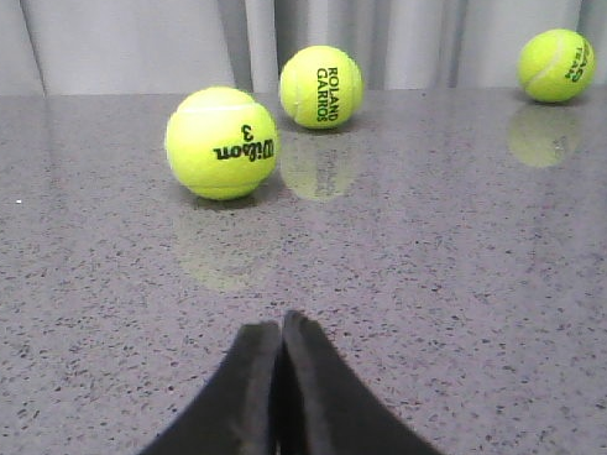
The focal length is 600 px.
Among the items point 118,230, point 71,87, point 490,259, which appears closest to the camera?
point 490,259

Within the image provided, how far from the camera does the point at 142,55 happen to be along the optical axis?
613 millimetres

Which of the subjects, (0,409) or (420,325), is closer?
(0,409)

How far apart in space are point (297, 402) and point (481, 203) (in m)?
0.304

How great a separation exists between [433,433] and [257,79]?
491 millimetres

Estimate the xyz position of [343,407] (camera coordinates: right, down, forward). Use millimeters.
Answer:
(5, 25, 85)

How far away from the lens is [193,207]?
0.370 m

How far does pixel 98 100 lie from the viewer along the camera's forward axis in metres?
0.604

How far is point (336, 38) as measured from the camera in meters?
0.626

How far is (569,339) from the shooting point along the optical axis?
0.254m

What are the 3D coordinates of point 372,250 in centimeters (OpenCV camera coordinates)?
(3.7, 1.2, 32.2)

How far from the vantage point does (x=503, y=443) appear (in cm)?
20.3

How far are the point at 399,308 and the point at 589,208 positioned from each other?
0.549ft

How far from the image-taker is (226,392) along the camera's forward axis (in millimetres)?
90

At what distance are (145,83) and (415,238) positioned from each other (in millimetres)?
400

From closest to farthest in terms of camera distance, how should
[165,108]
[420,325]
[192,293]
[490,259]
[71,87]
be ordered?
1. [420,325]
2. [192,293]
3. [490,259]
4. [165,108]
5. [71,87]

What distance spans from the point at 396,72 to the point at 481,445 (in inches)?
19.83

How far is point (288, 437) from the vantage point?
0.330 ft

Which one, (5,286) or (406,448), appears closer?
(406,448)

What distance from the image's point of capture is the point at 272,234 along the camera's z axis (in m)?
0.338

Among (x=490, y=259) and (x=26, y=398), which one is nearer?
(x=26, y=398)

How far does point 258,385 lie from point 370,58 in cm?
59.9

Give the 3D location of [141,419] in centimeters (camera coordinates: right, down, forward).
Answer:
(-5.6, 6.7, 21.0)
